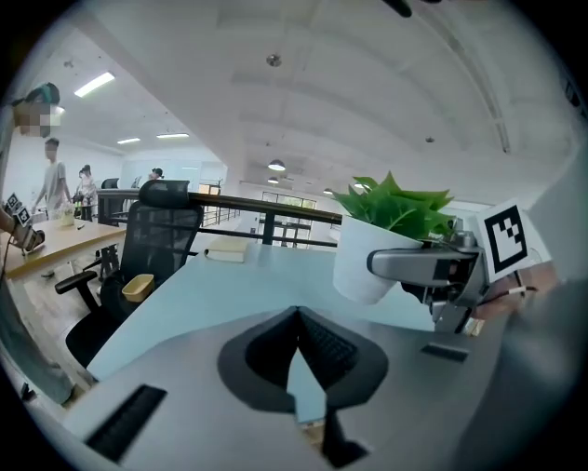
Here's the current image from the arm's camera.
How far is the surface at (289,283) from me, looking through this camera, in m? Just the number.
0.451
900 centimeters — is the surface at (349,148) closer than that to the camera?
Yes.
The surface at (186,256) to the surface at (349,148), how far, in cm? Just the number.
542.5
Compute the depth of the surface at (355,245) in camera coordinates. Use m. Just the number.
0.156
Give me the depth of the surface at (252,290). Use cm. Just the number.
37.1
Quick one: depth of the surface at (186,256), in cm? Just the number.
62.9
